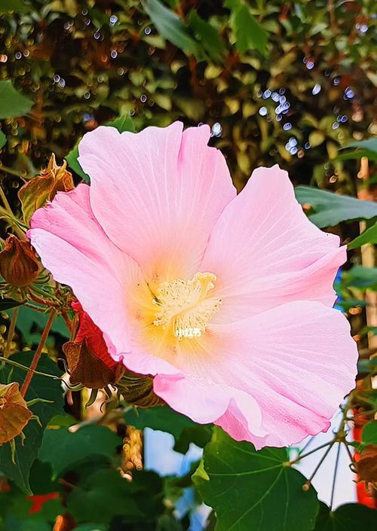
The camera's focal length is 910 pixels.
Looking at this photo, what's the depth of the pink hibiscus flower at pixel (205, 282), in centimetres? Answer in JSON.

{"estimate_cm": 33.1}

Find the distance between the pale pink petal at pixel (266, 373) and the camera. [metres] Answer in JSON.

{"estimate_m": 0.299}

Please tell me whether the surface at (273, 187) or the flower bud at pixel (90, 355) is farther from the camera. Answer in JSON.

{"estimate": "surface at (273, 187)"}

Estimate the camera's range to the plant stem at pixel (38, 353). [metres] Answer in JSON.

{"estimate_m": 0.340}

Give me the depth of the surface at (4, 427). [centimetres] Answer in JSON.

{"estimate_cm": 30.1}

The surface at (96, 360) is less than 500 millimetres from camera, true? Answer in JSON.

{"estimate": true}

